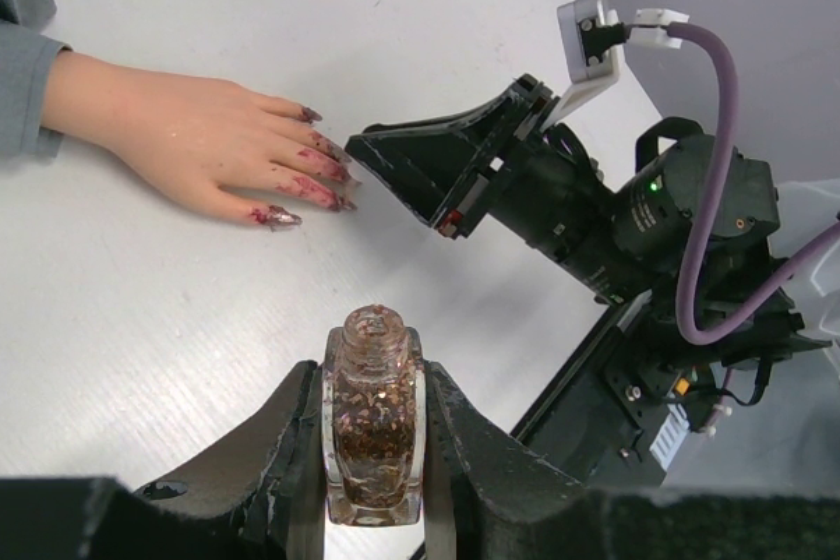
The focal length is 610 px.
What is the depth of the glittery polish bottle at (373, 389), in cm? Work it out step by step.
Actual size: about 4.7 cm
Edge pixels: (373, 306), (373, 525)
Size in pixels = 525 - 306 = 219 px
Depth = focal length * actual size / size in pixels = 610 * 4.7 / 219 = 13.1 cm
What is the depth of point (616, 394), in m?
0.539
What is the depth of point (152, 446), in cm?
34.9
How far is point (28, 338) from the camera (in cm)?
33.2
